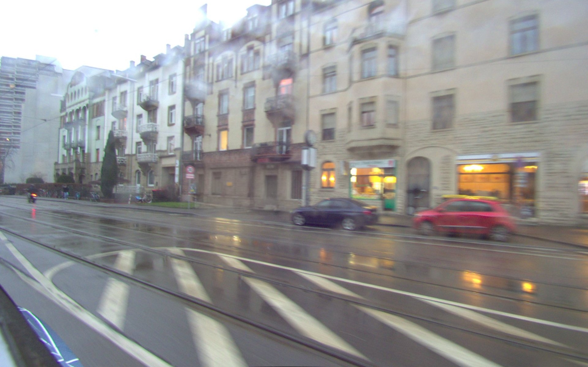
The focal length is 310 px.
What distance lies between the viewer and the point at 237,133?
28.3m

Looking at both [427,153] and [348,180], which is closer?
[427,153]

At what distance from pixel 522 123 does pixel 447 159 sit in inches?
149

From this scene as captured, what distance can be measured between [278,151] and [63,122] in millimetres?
52336

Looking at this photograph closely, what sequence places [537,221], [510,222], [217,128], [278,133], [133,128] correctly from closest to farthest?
[510,222]
[537,221]
[278,133]
[217,128]
[133,128]

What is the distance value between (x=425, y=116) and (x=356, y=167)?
5185 mm

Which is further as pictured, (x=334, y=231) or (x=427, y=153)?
(x=427, y=153)

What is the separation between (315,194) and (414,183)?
703 centimetres

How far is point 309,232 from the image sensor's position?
41.1ft

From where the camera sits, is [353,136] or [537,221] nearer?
[537,221]

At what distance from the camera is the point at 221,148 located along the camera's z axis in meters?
30.3

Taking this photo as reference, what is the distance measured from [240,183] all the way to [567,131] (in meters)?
25.7

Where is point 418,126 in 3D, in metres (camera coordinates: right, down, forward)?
(7.87, -3.31, 18.66)

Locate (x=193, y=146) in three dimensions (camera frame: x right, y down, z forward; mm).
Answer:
(-10257, -3787, 32530)

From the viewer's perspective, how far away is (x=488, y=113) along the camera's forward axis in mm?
16530

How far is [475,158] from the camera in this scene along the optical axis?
16.8 m

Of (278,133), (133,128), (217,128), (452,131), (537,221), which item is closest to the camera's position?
(537,221)

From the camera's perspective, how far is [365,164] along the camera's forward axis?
20.4 metres

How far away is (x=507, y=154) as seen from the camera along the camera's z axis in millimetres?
15937

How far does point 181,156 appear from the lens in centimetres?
3351

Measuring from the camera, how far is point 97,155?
47.6 metres

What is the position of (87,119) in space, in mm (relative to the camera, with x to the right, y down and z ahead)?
(-32062, -9803, 48563)

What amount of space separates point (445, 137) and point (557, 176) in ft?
17.8
